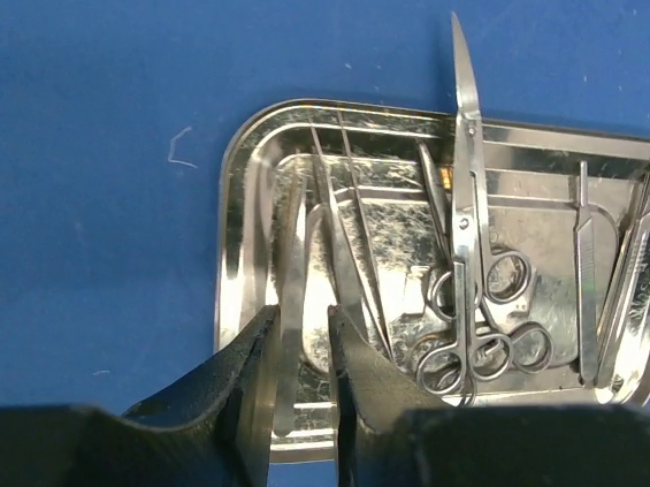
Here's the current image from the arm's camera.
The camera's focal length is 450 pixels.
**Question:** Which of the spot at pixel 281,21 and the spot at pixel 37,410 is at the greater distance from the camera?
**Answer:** spot at pixel 281,21

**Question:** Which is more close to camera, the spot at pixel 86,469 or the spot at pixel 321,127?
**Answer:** spot at pixel 86,469

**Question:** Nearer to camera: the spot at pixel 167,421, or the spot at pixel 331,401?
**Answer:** spot at pixel 167,421

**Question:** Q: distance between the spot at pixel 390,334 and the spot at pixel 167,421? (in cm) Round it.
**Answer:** 17

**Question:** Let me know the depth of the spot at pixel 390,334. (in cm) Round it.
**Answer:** 22

